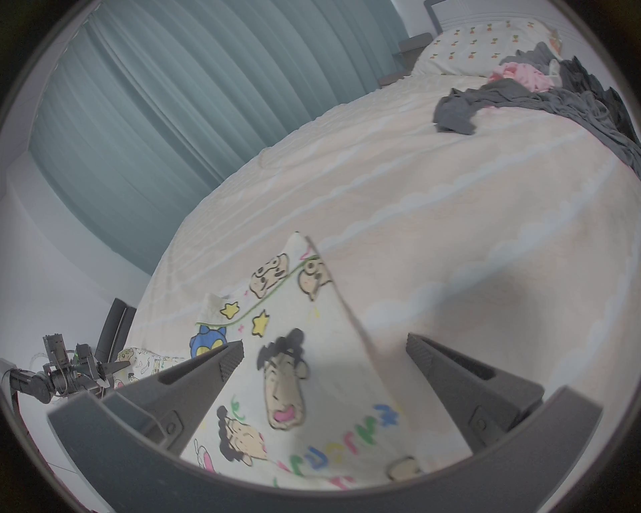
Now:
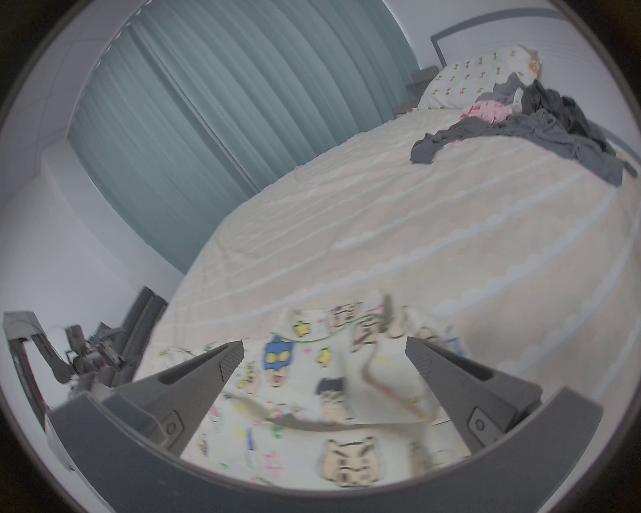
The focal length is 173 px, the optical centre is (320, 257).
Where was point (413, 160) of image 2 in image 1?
[440, 127]
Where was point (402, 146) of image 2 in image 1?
[408, 109]
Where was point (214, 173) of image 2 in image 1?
[172, 166]
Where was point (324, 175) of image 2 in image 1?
[292, 155]
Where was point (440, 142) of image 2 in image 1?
[473, 105]
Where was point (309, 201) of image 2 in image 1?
[267, 197]
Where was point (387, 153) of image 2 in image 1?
[389, 118]
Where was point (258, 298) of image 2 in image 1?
hidden
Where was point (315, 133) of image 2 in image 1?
[287, 109]
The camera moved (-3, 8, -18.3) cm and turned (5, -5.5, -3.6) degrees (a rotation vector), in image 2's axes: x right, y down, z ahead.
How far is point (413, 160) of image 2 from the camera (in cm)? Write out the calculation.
Match in image 1: (440, 127)
Lens distortion: too large to triangulate
Depth by eye ≈ 35.1 cm
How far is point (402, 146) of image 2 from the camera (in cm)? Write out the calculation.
Match in image 1: (408, 109)
Lens distortion: too large to triangulate
Depth by eye ≈ 45.3 cm
